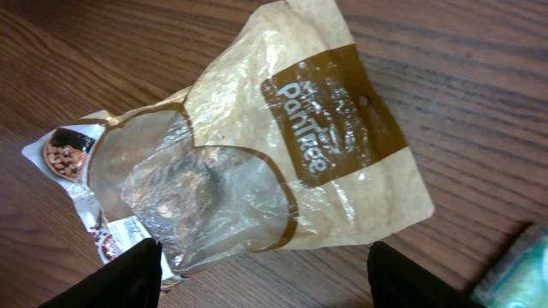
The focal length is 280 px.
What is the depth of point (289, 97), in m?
0.159
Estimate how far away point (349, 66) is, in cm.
16.0
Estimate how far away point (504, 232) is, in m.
0.153
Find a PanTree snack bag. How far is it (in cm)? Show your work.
Location: (261, 165)
Edges: (106, 233), (376, 95)
Apparent size = √((376 − 106)² + (233 − 95)²) = 303 px
True size ≈ 19.8 cm
Depth = focal length × true size / apparent size = 280 × 19.8 / 303 = 18.3 cm
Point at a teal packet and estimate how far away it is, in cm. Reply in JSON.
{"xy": [512, 287], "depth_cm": 13.6}
